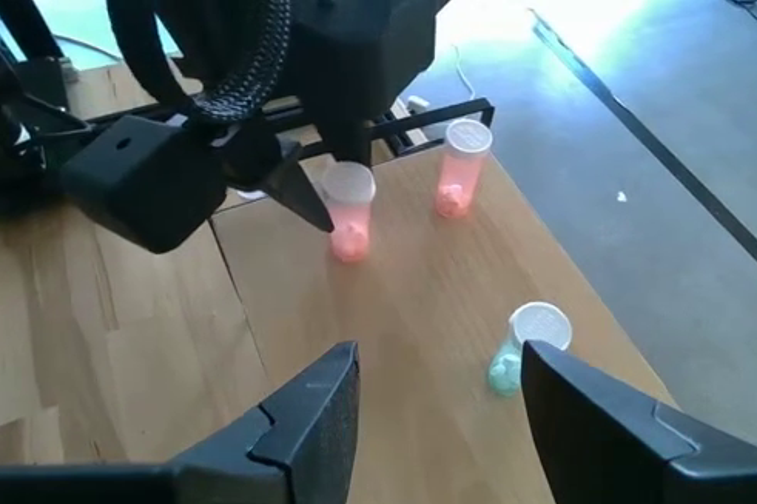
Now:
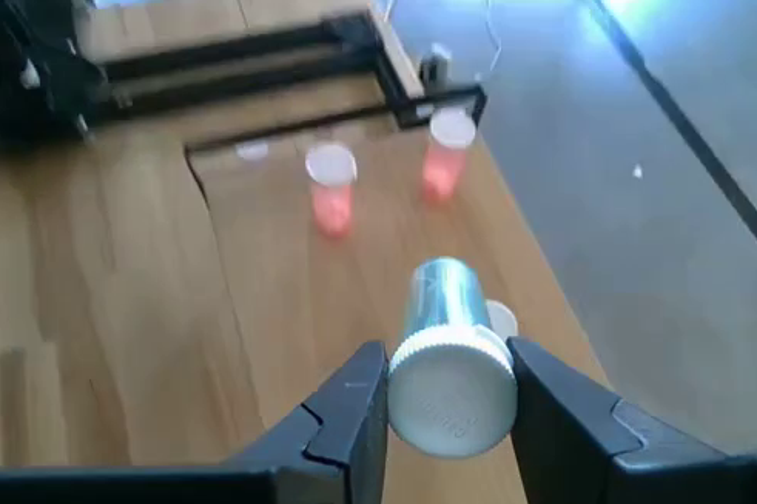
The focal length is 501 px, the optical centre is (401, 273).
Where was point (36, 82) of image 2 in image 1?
[30, 143]
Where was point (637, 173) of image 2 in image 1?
[621, 197]
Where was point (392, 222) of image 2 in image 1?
[412, 241]
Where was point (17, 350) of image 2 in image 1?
[15, 420]
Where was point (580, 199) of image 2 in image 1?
[569, 227]
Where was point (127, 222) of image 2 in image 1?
[127, 275]
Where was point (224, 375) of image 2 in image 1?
hidden
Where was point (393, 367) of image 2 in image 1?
moved
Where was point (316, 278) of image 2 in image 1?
[341, 304]
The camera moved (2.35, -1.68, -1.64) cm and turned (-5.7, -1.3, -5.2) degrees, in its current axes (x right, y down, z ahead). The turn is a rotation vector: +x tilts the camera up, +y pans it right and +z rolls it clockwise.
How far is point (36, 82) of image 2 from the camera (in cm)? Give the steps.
Match in image 1: (30, 143)
Lens distortion: small
With the camera's turn undone = (30, 143) rotated by (5.7, 1.3, 5.2) degrees = (51, 57)
Disparity in y = 57 - 82 = -25 px
Pixels from centre = 57 - 273 = -216 px
Depth = (focal length * move down - pixels from centre * move ahead) / disparity = (501 * (-1.68) - (-216) * (-1.64)) / (-25) = (-841.68 - 354.24) / (-25) = -1195.92 / (-25) = 47.8 cm
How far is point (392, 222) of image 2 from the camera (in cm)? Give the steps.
Match in image 1: (412, 241)
Lens distortion: small
With the camera's turn undone = (412, 241) rotated by (5.7, 1.3, 5.2) degrees = (429, 192)
Disparity in x = 429 - 392 = 37 px
Pixels from centre = 429 - 401 = 28 px
Depth = (focal length * move right - pixels from centre * move ahead) / disparity = (501 * 2.35 - 28 * (-1.64)) / 37 = (1177.35 - (-45.92)) / 37 = 1223.27 / 37 = 33.1 cm
